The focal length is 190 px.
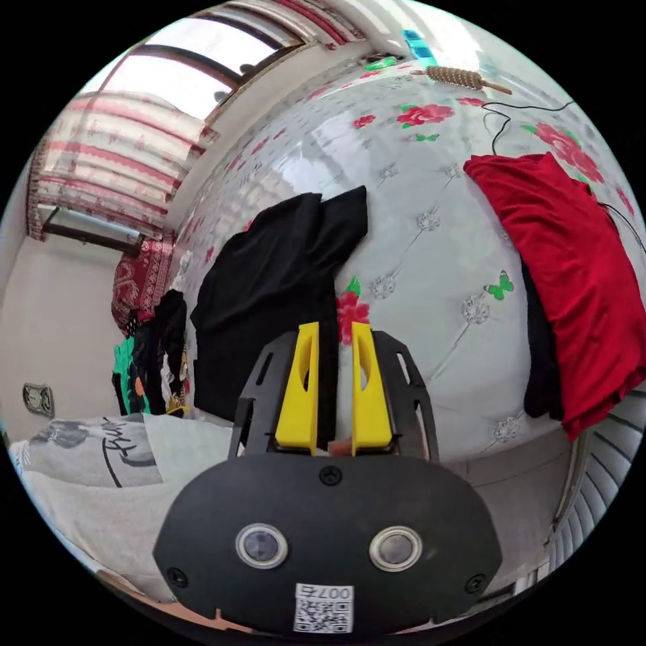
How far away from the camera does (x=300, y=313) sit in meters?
0.356

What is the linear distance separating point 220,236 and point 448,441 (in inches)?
40.04

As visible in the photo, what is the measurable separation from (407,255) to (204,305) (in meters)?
0.686

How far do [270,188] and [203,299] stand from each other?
0.482 metres

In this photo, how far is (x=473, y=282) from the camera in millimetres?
196

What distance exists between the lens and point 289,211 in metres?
0.433

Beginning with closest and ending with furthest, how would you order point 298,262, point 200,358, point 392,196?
1. point 392,196
2. point 298,262
3. point 200,358

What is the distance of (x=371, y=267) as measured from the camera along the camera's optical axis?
0.935 feet

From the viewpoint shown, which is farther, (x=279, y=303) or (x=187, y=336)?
(x=187, y=336)

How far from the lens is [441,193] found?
225 millimetres

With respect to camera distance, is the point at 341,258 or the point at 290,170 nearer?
the point at 341,258

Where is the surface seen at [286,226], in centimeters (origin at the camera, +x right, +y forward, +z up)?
(-9.6, 42.9, 26.5)

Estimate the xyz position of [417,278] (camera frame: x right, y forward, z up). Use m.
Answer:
(0.129, 0.241, 0.074)

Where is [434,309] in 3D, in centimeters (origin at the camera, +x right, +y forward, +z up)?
(14.3, 22.3, 2.9)

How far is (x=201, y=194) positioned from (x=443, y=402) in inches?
96.86

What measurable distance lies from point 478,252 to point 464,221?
0.054 meters

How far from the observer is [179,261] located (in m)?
1.369

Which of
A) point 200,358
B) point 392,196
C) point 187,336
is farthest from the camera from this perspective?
point 187,336

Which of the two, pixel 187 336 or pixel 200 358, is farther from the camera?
pixel 187 336

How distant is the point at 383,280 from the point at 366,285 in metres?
0.029

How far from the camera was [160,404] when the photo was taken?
0.746 metres

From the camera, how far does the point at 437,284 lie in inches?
8.81

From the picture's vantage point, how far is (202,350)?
0.607 metres
